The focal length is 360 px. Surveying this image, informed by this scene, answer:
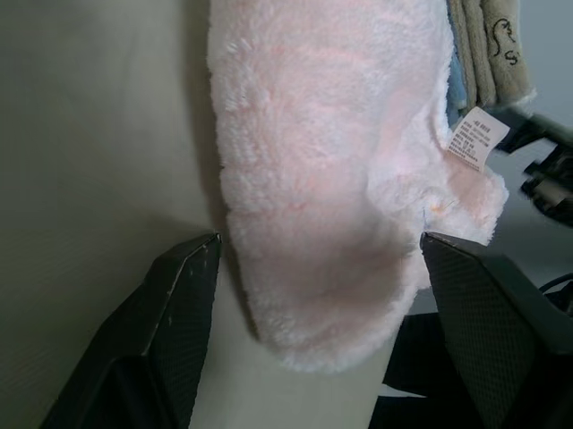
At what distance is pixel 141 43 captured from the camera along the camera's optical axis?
0.270 ft

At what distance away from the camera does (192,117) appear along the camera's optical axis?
8.6cm

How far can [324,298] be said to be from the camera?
9.7 cm

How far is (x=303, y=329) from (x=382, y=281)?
0.027 m

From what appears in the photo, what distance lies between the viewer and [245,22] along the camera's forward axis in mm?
79

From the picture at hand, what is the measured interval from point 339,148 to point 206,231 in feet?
0.130

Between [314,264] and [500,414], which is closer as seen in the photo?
[500,414]

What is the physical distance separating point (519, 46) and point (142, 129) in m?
0.382

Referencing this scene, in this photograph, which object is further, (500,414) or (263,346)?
(263,346)

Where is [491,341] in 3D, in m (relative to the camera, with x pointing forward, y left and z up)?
(0.069, -0.040, -0.025)

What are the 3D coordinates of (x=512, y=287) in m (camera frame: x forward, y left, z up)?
(0.067, -0.043, -0.014)

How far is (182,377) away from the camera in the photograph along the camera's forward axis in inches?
2.83

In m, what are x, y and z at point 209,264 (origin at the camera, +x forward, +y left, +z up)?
(0.086, 0.019, -0.012)

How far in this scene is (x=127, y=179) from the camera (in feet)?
0.261

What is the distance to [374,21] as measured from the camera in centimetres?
8.7

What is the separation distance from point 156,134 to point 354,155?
5.1 cm

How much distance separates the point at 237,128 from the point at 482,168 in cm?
14.4

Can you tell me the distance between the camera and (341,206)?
0.095 metres

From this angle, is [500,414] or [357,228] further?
[357,228]

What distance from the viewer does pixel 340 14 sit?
8.1cm
